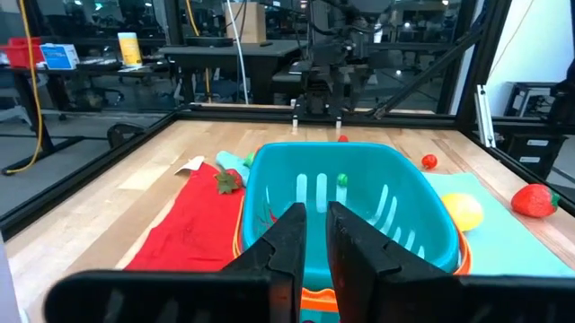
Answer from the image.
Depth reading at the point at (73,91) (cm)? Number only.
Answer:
349.6
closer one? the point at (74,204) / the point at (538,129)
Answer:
point at (74,204)
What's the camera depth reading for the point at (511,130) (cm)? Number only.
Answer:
69.1
